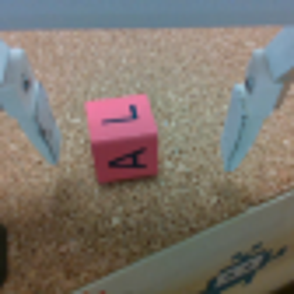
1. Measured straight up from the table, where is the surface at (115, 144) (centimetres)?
3.0 centimeters
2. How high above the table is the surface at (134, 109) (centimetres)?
3.4 centimeters
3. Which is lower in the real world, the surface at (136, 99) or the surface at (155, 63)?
The surface at (155, 63)
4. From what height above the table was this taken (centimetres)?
16.9 centimeters
